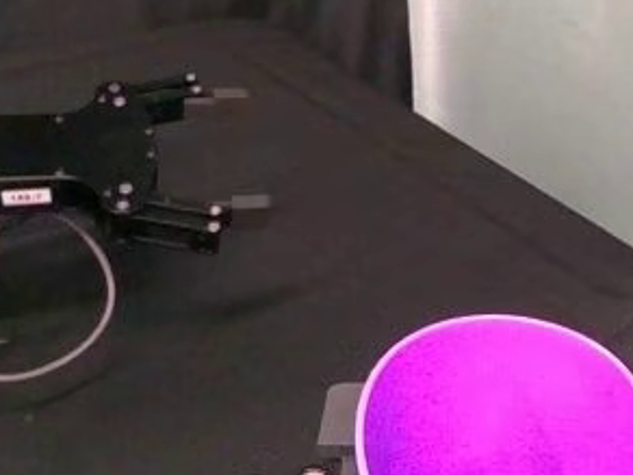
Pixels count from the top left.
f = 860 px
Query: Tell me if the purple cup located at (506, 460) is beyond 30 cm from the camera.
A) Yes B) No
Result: B
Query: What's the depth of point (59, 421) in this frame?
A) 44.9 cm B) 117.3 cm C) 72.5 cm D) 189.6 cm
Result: A
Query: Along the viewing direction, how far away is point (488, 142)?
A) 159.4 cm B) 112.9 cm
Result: B
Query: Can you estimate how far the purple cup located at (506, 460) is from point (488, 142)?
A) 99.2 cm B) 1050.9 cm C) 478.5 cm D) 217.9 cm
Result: A
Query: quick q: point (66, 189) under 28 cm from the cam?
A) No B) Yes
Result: A
